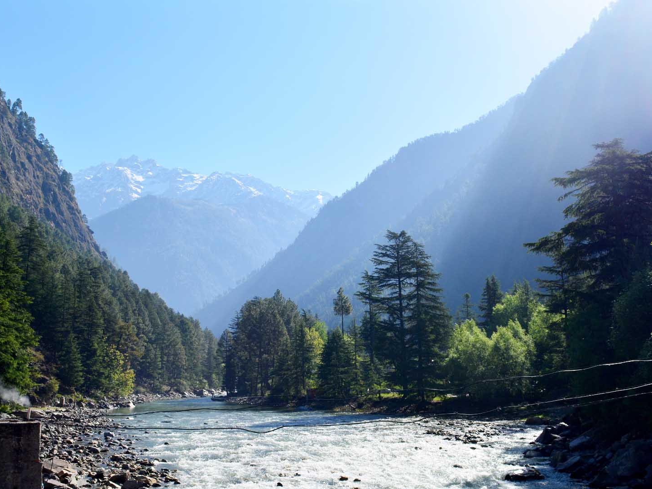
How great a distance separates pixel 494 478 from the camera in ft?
69.2

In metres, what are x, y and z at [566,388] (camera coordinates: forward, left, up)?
(42.70, -22.05, -13.22)

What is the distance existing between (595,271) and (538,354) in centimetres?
2245

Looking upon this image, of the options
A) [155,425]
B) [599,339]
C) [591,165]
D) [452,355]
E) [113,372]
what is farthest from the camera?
[113,372]

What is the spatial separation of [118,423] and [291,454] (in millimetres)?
31236

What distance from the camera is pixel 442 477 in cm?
2174

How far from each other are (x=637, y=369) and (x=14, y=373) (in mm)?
44472

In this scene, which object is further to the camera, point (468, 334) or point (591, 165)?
point (468, 334)

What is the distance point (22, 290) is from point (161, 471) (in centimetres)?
4251

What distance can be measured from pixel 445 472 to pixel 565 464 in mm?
5549

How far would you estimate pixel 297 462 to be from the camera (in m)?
25.7

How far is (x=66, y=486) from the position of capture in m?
17.8

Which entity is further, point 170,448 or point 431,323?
point 431,323

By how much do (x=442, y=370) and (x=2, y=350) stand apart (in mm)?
41940

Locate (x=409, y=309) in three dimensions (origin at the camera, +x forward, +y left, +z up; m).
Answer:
(55.56, -9.93, -7.63)

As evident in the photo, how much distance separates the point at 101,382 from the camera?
73.1m

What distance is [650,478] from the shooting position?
17.2m

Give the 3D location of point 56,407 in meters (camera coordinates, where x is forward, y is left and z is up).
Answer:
(55.77, 31.28, -18.98)

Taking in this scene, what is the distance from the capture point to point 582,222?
103 feet

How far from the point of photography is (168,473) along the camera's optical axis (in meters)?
22.8

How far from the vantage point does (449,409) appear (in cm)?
4796

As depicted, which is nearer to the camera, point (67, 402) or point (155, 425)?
point (155, 425)

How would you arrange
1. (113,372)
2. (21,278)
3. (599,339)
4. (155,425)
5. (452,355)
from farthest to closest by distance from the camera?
(113,372) → (21,278) → (452,355) → (155,425) → (599,339)
